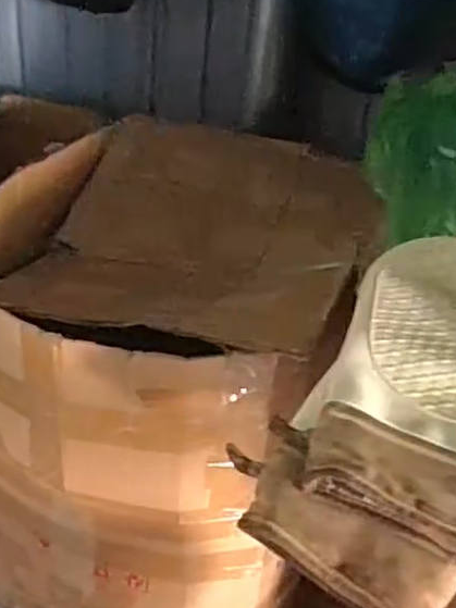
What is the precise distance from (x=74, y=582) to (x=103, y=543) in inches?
5.81

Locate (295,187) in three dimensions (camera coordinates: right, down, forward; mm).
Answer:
(94, -162, 1040)

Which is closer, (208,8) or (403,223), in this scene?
(403,223)

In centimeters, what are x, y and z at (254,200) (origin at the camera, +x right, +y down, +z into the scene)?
(3.6, -14.4, 103.4)

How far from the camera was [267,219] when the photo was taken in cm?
100.9

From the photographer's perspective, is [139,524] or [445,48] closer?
[139,524]

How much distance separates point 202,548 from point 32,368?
26.6cm

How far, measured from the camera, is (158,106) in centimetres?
132.7

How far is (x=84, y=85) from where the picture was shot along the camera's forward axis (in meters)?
1.366

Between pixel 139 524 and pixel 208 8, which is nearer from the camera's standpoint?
pixel 139 524

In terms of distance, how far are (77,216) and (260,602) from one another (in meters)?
0.556

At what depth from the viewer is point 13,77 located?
141.4cm

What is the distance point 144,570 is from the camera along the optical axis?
0.790 metres

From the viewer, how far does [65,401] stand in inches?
26.72

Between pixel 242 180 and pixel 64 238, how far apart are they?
0.870 feet

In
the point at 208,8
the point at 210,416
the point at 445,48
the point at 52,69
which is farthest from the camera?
the point at 52,69

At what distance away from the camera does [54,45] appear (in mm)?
1348

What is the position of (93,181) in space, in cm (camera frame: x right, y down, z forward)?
(-19.4, -17.6, 105.5)

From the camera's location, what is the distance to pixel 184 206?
1.040 metres

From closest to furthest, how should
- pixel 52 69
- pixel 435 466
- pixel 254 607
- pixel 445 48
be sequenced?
pixel 435 466 → pixel 254 607 → pixel 445 48 → pixel 52 69

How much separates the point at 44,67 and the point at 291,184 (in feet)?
2.023

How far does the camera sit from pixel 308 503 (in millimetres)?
449

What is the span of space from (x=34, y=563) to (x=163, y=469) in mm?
314
